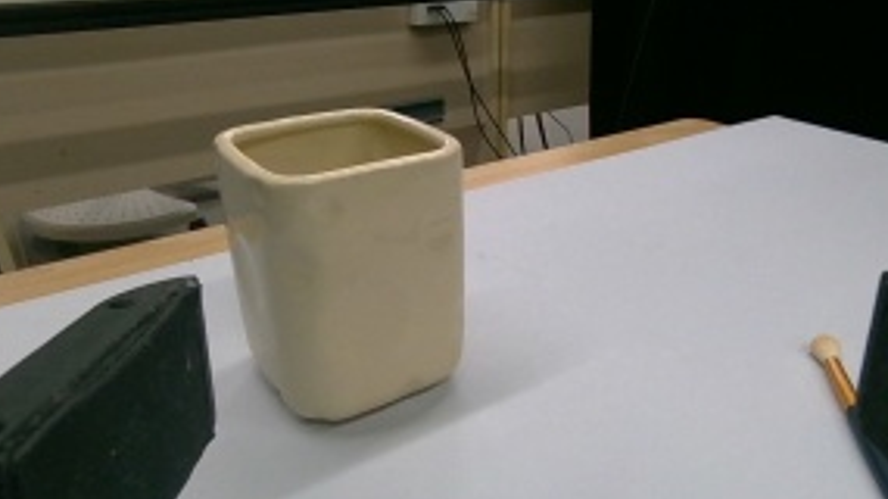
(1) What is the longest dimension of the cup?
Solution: About 131mm.
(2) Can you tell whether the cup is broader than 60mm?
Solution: Yes
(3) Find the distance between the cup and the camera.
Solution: The camera is 251mm from the cup.
